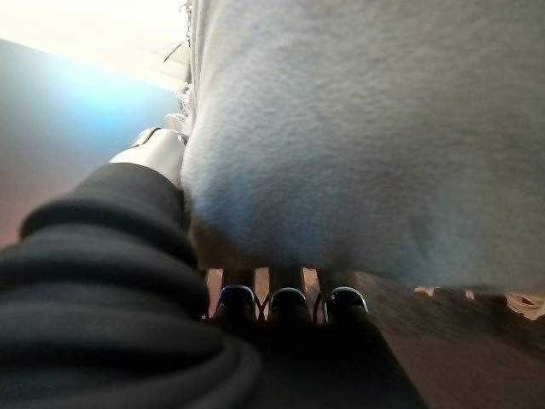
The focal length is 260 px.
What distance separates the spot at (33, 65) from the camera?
636 mm

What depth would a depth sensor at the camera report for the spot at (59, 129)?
650 mm

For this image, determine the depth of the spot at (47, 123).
641 mm

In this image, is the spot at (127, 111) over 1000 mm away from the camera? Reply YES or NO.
NO

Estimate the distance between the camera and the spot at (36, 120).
635 mm

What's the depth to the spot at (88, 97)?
660 mm

